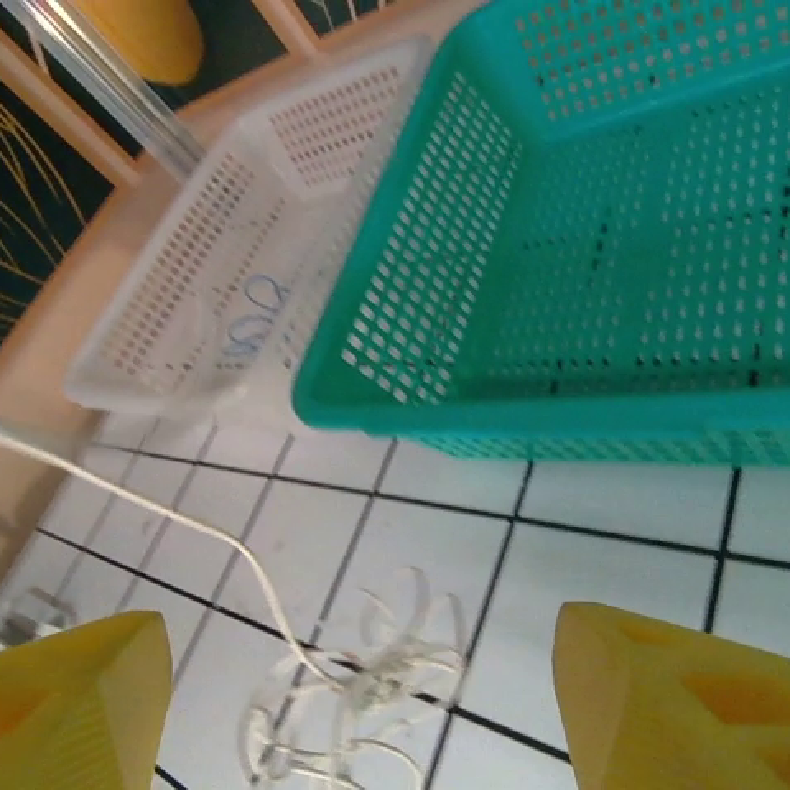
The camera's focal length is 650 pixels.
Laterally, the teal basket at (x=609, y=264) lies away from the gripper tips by 16.0 centimeters to the right.
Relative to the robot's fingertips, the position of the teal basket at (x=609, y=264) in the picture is higher.
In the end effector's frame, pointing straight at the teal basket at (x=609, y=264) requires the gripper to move down.
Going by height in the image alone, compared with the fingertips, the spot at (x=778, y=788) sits lower.
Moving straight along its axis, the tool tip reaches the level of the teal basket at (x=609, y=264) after 32.6 centimeters.
